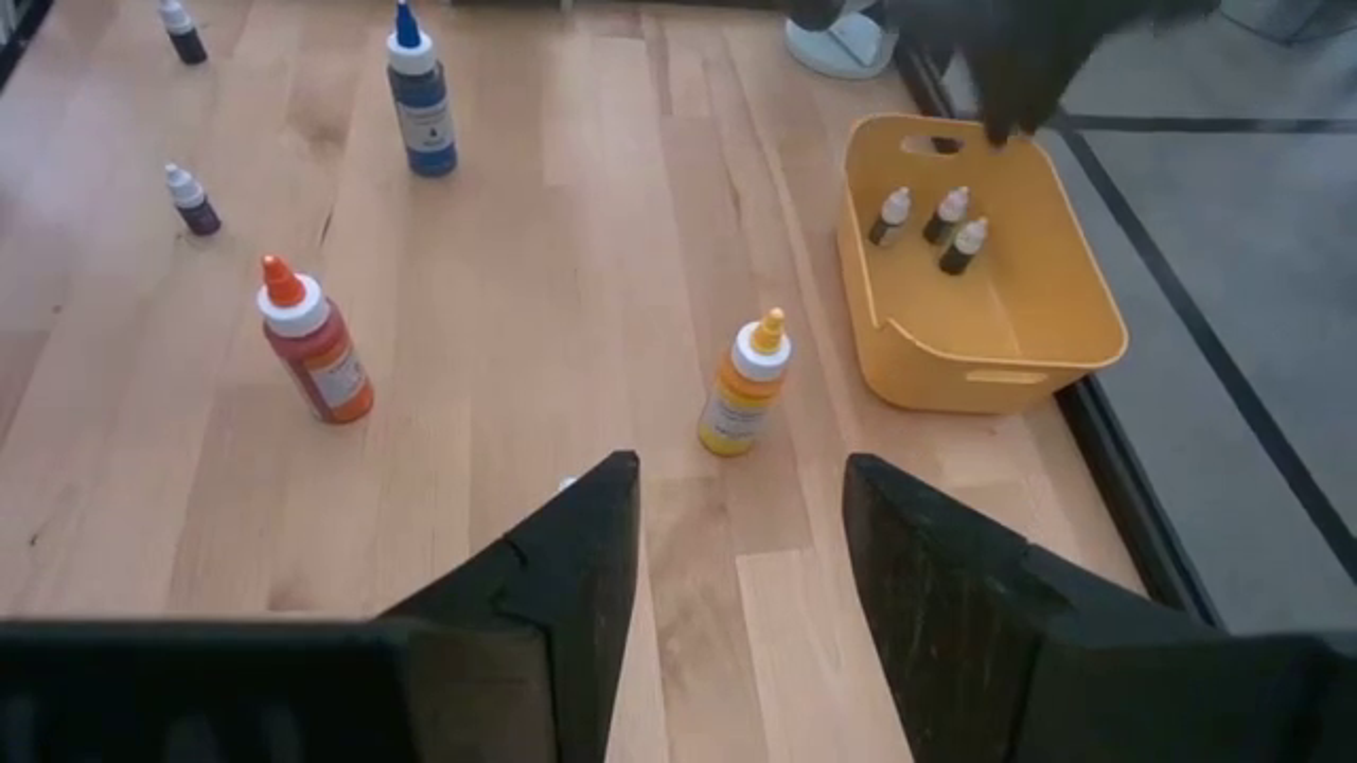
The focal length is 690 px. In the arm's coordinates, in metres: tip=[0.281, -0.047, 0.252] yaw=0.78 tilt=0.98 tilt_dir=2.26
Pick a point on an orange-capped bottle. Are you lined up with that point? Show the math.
Orange-capped bottle: at (304, 321)
Going straight down, the gripper lands at: (629, 736)
Offset right in the image: about -0.163 m
Offset up in the image: about 0.154 m
Image right, in the arm's axes = (cos(yaw), sin(yaw)) = (cos(0.78), sin(0.78)) = (0.711, 0.703)
Image up, in the arm's axes = (-sin(yaw), cos(yaw)) = (-0.703, 0.711)
Move = offset right * image right + offset up * image up = -0.163 * (0.711, 0.703) + 0.154 * (-0.703, 0.711) = (-0.224, -0.005) m
Target = tip + move = (0.281, -0.047) + (-0.224, -0.005) = (0.057, -0.052) m
Length of the move = sqrt((-0.224)^2 + (-0.005)^2) = 0.224 m
Lined up (within 0.02 m)? 0.224 >= 0.02, so no
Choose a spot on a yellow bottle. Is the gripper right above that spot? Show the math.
Yellow bottle: at (747, 388)
Going straight down, the gripper lands at: (629, 736)
Offset right in the image: about 0.047 m
Offset up in the image: about 0.147 m
Image right, in the arm's axes = (cos(yaw), sin(yaw)) = (cos(0.78), sin(0.78)) = (0.711, 0.703)
Image up, in the arm's axes = (-sin(yaw), cos(yaw)) = (-0.703, 0.711)
Move = offset right * image right + offset up * image up = 0.047 * (0.711, 0.703) + 0.147 * (-0.703, 0.711) = (-0.070, 0.138) m
Target = tip + move = (0.281, -0.047) + (-0.070, 0.138) = (0.211, 0.091) m
Length of the move = sqrt((-0.070)^2 + 0.138^2) = 0.155 m
Lined up (within 0.02 m)? 0.155 >= 0.02, so no
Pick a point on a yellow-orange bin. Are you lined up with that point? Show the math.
Yellow-orange bin: at (982, 338)
Going straight down, the gripper lands at: (629, 736)
Offset right in the image: about 0.236 m
Offset up in the image: about 0.251 m
Image right, in the arm's axes = (cos(yaw), sin(yaw)) = (cos(0.78), sin(0.78)) = (0.711, 0.703)
Image up, in the arm's axes = (-sin(yaw), cos(yaw)) = (-0.703, 0.711)
Move = offset right * image right + offset up * image up = 0.236 * (0.711, 0.703) + 0.251 * (-0.703, 0.711) = (-0.009, 0.344) m
Target = tip + move = (0.281, -0.047) + (-0.009, 0.344) = (0.272, 0.297) m
Length of the move = sqrt((-0.009)^2 + 0.344^2) = 0.344 m
Lined up (within 0.02 m)? 0.344 >= 0.02, so no
